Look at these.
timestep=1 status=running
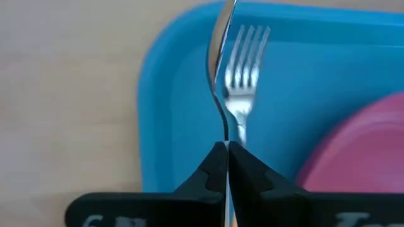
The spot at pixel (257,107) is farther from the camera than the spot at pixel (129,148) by 23 mm.
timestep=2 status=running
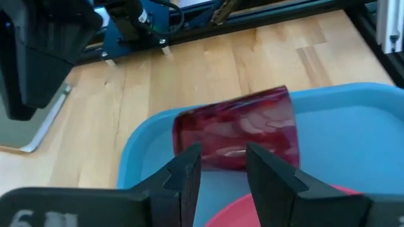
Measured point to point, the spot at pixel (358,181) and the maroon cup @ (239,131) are 130 mm apart.
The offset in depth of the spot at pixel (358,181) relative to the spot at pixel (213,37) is -140 mm.
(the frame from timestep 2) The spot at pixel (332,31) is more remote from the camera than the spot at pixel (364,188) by 96 mm.
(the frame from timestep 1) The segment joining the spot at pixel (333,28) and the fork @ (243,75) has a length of 86 mm.
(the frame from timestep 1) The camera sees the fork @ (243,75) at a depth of 167 mm.
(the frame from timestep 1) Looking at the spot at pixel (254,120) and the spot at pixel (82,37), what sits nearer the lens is the spot at pixel (82,37).
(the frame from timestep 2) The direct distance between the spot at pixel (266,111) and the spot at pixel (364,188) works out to 126 mm.
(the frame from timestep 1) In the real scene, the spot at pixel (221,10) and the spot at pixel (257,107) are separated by 83 mm, point to point.
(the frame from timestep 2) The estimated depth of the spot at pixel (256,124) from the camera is 168 mm.
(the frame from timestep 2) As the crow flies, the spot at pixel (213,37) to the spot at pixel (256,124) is 216 mm.
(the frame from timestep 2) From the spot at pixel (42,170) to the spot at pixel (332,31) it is 461 mm.
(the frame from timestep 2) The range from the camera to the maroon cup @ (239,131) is 173 mm.
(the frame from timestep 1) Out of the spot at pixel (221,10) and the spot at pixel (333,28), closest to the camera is the spot at pixel (221,10).
